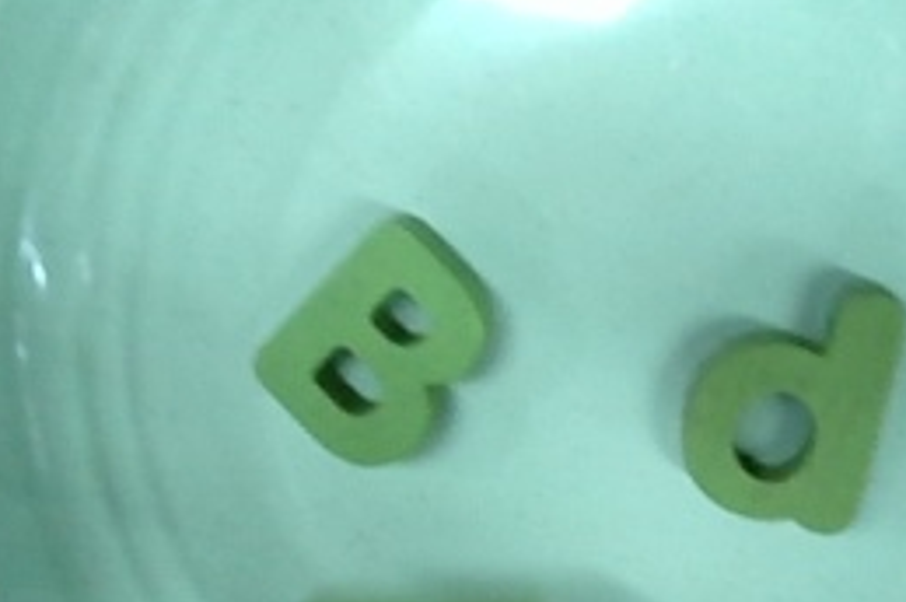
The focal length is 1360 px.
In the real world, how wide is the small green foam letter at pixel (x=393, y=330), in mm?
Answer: Approx. 32mm.
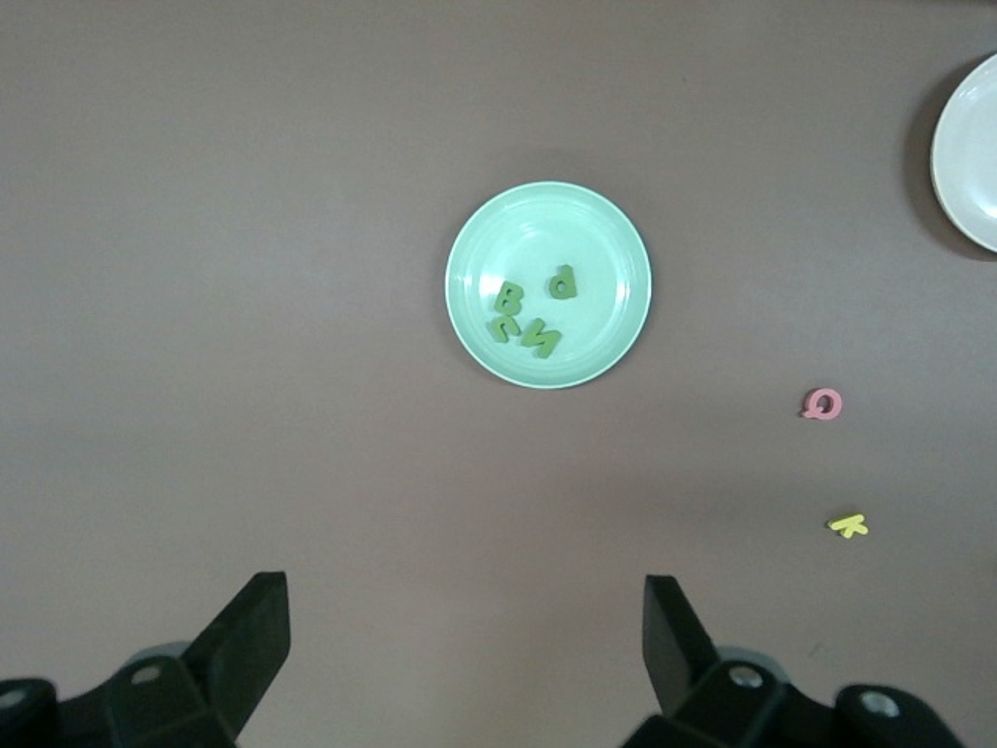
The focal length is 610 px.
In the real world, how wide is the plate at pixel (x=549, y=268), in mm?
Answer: Approx. 198mm.
